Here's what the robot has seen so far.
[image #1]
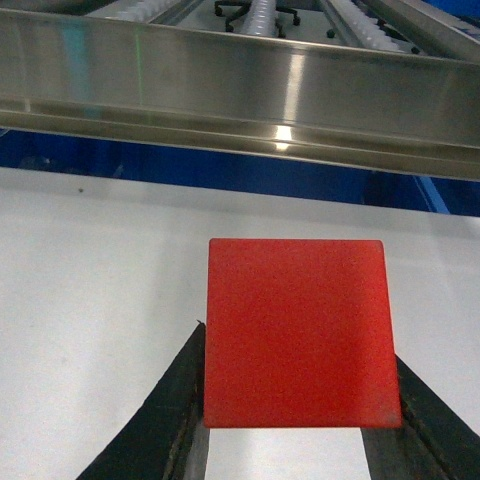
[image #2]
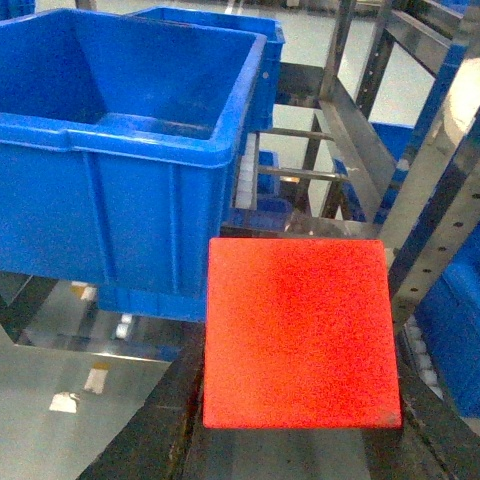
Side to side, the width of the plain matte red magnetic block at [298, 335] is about 3.4 cm.
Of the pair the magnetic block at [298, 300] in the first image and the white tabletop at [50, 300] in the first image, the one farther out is the white tabletop.
